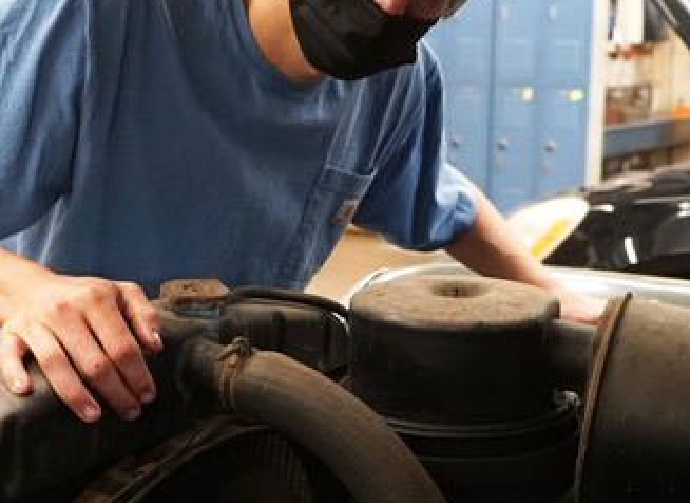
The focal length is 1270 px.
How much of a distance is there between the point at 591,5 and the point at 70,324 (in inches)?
260

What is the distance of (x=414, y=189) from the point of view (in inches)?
77.4

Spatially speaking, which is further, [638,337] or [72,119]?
[72,119]

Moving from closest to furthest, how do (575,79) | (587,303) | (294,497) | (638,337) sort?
(638,337), (294,497), (587,303), (575,79)

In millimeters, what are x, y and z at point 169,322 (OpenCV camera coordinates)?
(-168, 70, 1271)

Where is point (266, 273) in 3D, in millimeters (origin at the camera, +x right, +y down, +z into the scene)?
(-103, 32, 1755)

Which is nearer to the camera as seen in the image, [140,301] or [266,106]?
[140,301]

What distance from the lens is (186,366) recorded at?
1.25 metres

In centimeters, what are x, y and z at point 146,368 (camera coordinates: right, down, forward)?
(-18, 11, 120)

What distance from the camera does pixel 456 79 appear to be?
25.9 ft

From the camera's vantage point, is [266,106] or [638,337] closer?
[638,337]

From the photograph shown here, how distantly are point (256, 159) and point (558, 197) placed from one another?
2.45 meters

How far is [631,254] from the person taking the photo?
3.57 m

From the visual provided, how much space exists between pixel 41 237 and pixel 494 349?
696 mm

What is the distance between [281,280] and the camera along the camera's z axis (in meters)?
1.79

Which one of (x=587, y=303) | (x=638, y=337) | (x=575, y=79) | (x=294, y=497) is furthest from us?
(x=575, y=79)

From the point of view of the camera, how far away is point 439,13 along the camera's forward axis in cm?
159

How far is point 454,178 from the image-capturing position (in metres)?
2.06

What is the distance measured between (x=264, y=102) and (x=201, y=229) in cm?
18

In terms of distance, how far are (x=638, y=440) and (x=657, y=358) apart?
77 mm

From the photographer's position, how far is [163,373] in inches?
50.1

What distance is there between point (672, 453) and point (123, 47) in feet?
2.70

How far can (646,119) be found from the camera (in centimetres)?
915
